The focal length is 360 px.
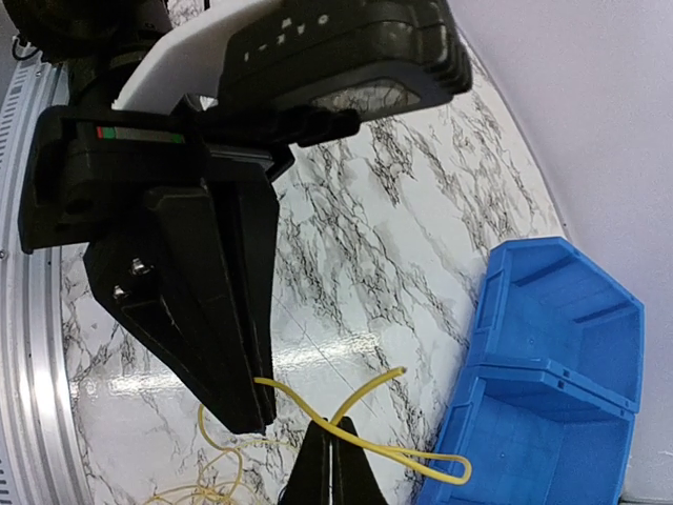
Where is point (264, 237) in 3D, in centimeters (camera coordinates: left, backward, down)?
(2.0, -11.6, -0.4)

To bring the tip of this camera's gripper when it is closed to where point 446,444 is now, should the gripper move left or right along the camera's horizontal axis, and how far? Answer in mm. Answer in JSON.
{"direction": "right", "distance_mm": 116}

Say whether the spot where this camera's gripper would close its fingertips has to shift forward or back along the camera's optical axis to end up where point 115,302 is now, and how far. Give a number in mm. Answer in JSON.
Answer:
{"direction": "forward", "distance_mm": 18}

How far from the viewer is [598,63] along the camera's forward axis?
0.414 meters

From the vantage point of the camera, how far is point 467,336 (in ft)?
1.311

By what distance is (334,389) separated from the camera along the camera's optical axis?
1.108 feet

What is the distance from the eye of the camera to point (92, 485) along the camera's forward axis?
0.237 meters

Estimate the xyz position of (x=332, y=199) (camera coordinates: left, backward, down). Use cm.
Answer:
(-0.6, -41.3, -5.8)

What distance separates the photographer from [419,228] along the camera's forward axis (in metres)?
0.432

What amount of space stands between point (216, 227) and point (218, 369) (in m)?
0.043

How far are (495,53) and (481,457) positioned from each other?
71.8 cm

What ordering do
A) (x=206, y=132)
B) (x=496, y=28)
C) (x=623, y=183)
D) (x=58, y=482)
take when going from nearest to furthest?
(x=206, y=132) < (x=58, y=482) < (x=623, y=183) < (x=496, y=28)

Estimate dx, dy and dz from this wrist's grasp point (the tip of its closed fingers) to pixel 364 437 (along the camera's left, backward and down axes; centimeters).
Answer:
(-3.5, -23.3, 13.4)

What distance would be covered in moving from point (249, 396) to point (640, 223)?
0.585m

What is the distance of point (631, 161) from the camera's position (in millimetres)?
403

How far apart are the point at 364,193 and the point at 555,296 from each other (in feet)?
0.956

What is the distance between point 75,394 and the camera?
0.867ft

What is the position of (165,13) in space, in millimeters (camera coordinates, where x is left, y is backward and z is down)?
(75, -132, -110)

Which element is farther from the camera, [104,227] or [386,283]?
[386,283]

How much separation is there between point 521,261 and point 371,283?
185 millimetres

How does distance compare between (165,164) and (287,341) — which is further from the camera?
(287,341)

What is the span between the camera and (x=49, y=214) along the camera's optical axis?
3.46 inches

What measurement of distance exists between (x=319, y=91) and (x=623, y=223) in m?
0.589

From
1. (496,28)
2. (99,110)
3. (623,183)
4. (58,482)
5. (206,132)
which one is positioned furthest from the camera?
(496,28)

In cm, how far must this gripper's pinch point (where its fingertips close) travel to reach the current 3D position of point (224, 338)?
4.1

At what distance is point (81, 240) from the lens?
0.109m

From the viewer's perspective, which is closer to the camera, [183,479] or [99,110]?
[99,110]
